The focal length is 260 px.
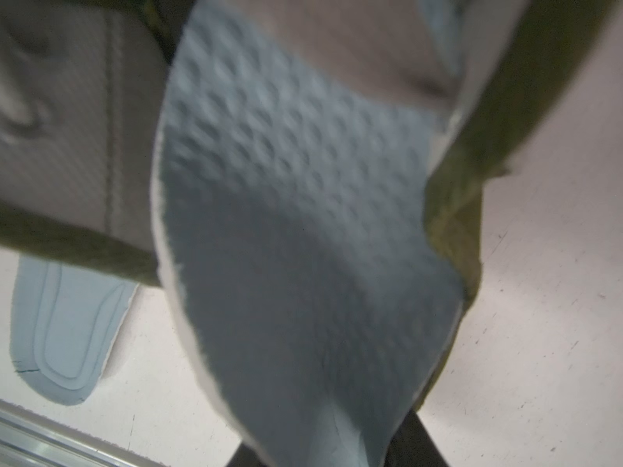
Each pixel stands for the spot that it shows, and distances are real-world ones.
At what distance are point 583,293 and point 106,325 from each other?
297 millimetres

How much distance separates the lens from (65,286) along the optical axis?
17.4 centimetres

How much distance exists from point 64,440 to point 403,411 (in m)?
0.308

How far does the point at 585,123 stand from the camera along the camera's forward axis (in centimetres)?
12.5

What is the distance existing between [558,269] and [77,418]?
0.358 metres

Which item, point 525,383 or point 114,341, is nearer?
point 525,383

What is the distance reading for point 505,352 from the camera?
0.159m

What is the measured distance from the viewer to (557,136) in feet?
0.416

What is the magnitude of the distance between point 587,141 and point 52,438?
0.420 meters

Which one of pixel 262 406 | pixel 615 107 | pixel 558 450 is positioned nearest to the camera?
pixel 262 406

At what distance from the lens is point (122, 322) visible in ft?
0.585

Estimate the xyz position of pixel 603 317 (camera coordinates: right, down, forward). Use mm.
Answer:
(166, 44, 148)

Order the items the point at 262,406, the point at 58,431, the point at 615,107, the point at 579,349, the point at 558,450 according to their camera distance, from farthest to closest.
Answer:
the point at 58,431 > the point at 558,450 > the point at 579,349 > the point at 615,107 > the point at 262,406

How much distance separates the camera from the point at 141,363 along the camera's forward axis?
188 millimetres

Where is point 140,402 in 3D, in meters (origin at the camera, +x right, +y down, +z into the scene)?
(-0.134, 0.123, 0.200)

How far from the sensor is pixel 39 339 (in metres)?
0.189

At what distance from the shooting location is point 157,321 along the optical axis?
0.177 metres

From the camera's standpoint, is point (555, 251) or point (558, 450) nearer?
point (555, 251)

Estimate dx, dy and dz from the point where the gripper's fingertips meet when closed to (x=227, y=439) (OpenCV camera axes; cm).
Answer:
(-7.0, 9.6, 10.6)

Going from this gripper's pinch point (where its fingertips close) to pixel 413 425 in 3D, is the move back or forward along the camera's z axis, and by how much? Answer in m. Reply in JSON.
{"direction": "back", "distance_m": 0.025}

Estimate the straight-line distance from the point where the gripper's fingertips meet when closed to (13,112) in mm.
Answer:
105

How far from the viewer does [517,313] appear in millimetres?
152

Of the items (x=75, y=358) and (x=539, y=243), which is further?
(x=75, y=358)

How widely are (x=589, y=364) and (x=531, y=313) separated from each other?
0.051 meters

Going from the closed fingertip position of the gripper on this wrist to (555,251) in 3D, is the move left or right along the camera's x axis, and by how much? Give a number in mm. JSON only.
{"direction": "right", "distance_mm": 126}

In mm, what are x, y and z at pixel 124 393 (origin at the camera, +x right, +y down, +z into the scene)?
(-145, 116, 199)

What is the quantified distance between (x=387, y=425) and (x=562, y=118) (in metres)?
0.150
